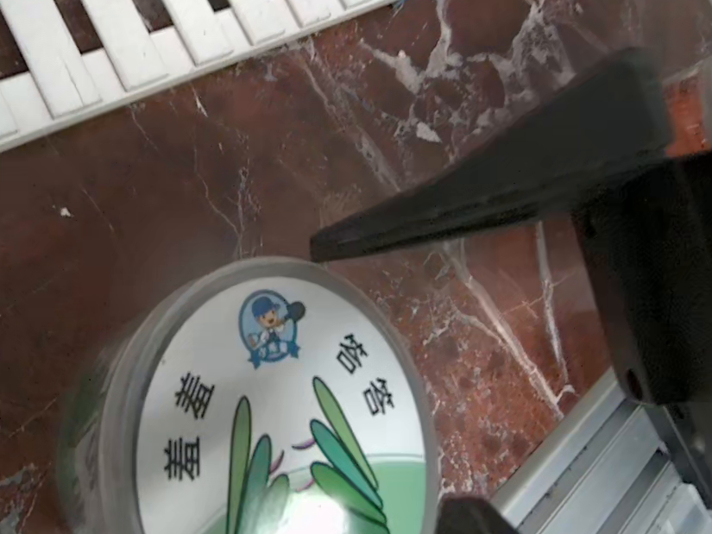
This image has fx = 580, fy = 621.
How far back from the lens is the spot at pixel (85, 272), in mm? 194
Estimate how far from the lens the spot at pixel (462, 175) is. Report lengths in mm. 136
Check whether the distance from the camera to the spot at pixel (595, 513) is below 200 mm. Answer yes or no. No
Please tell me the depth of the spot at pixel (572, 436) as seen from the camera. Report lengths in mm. 329
